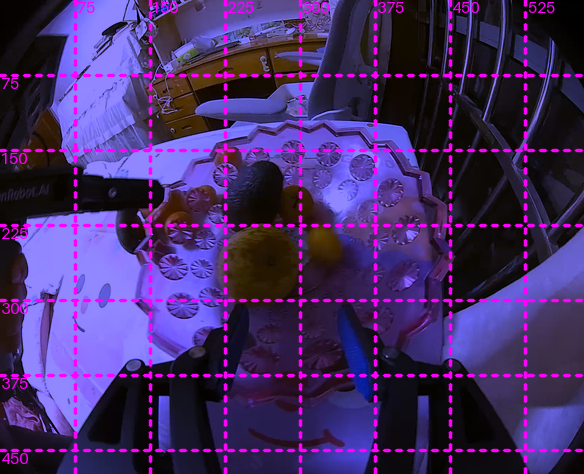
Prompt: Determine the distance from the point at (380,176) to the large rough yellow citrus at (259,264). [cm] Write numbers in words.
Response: Fifteen centimetres

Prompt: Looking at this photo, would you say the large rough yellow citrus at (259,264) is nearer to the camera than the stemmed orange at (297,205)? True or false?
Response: True

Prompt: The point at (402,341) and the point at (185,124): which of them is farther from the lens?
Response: The point at (185,124)

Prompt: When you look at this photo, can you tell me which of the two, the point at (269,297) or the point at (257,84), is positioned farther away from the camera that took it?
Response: The point at (257,84)

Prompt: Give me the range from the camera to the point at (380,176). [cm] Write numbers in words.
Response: Twenty centimetres

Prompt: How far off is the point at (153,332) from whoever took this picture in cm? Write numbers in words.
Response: Fourteen centimetres

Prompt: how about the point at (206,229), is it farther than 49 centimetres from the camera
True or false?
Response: False

